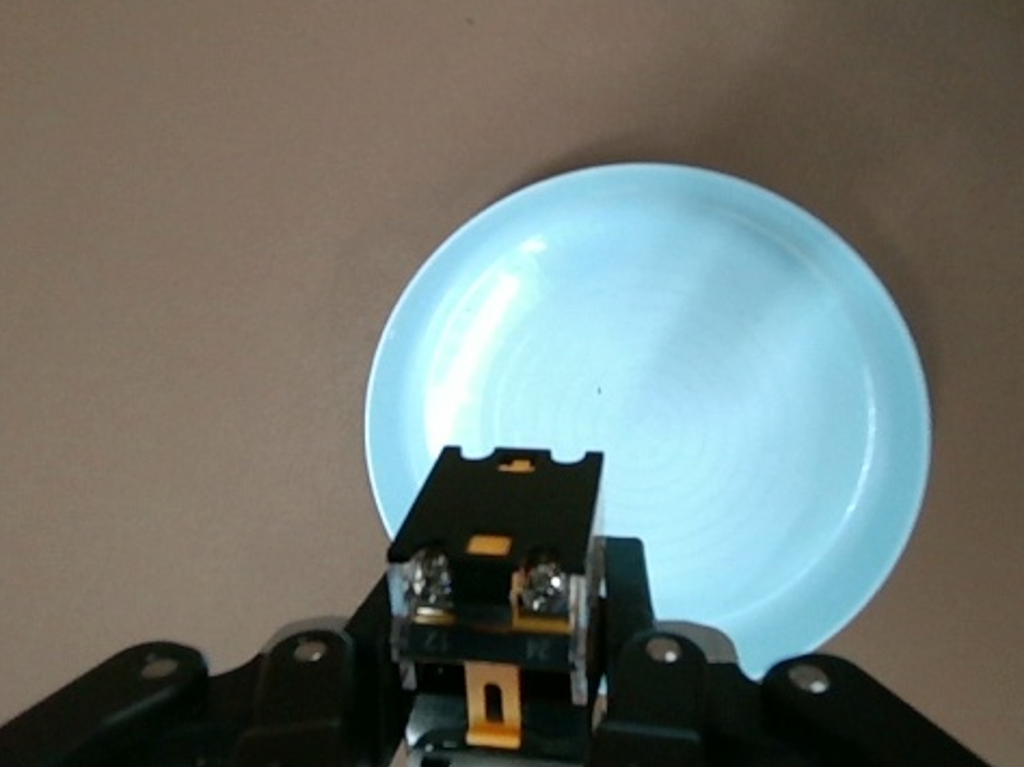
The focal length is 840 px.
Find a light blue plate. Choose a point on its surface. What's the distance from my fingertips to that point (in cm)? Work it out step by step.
Where the fingertips would meet: at (518, 613), depth ≈ 16.4 cm
Light blue plate: at (662, 318), depth ≈ 27.6 cm
Forward = object depth - fingertip depth = 27.6 - 16.4 = 11.2 cm
Right of the fingertips ≈ 4.0 cm
Down from the fingertips ≈ -5.5 cm
Distance = √(forward² + right² + down²) = √(11.2² + 4.0² + (-5.5)²) = 13.1 cm
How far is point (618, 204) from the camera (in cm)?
26.7
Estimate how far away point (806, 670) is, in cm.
11.0
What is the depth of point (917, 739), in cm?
9.7
